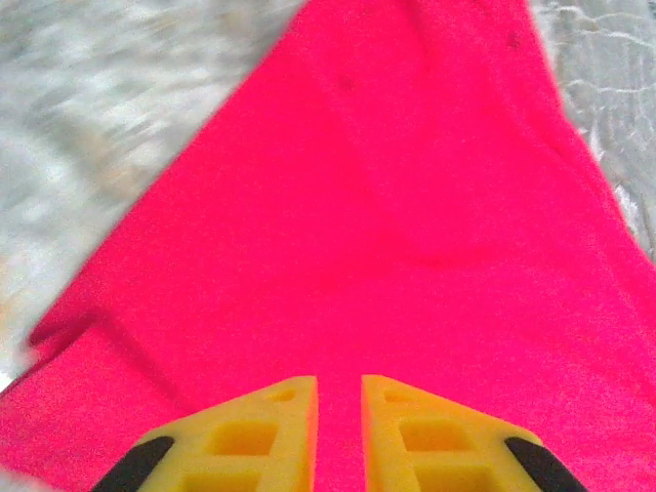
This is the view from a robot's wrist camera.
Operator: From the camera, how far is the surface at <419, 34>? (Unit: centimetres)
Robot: 24.5cm.
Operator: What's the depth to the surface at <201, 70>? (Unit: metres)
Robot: 0.205m.
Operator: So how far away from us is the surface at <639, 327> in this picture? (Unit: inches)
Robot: 13.9in.
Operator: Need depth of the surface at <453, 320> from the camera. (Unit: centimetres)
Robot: 28.6cm.
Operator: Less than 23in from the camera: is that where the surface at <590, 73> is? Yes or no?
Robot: Yes.
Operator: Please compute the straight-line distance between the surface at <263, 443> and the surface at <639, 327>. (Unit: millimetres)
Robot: 401mm.
